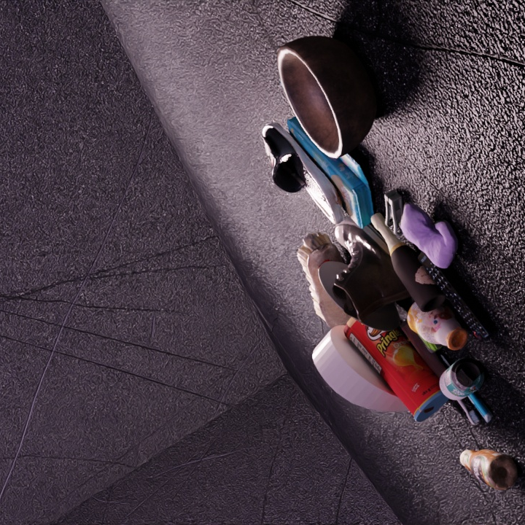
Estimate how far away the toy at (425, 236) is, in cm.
90.4
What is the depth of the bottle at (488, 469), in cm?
122.3
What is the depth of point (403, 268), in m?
1.010
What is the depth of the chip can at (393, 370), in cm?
120.7
